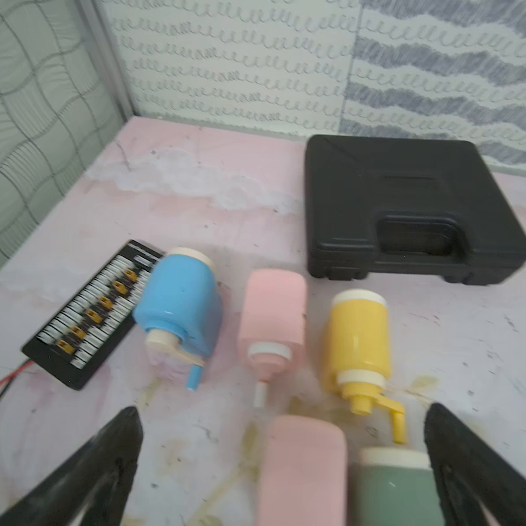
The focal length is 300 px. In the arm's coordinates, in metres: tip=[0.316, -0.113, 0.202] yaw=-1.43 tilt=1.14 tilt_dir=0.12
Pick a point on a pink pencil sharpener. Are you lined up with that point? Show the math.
Pink pencil sharpener: pixel (301, 469)
Spot straight below the gripper: (273, 460)
Gap right in the image ≈ 0.017 m
Gap up in the image ≈ -0.004 m
Image right, in the arm's axes = (cos(yaw), sin(yaw)) = (cos(-1.43), sin(-1.43)) = (0.140, -0.990)
Image up, in the arm's axes = (-sin(yaw), cos(yaw)) = (0.990, 0.140)
Move = gap right * image right + gap up * image up = 0.017 * (0.140, -0.990) + (-0.004) * (0.990, 0.140) = (-0.002, -0.017) m
Target = tip + move = (0.316, -0.113) + (-0.002, -0.017) = (0.314, -0.130) m
Distance to move = sqrt((-0.002)^2 + (-0.017)^2) = 0.017 m
Lined up (within 0.02 m)? 0.017 < 0.02, so yes
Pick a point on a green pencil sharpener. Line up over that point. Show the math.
Green pencil sharpener: pixel (397, 487)
Spot straight below the gripper: (273, 460)
Gap right in the image ≈ 0.073 m
Gap up in the image ≈ -0.012 m
Image right, in the arm's axes = (cos(yaw), sin(yaw)) = (cos(-1.43), sin(-1.43)) = (0.140, -0.990)
Image up, in the arm's axes = (-sin(yaw), cos(yaw)) = (0.990, 0.140)
Move = gap right * image right + gap up * image up = 0.073 * (0.140, -0.990) + (-0.012) * (0.990, 0.140) = (-0.002, -0.074) m
Target = tip + move = (0.316, -0.113) + (-0.002, -0.074) = (0.314, -0.187) m
Distance to move = sqrt((-0.002)^2 + (-0.074)^2) = 0.074 m
Lined up to begin with (within 0.02 m)? 0.074 >= 0.02, so no
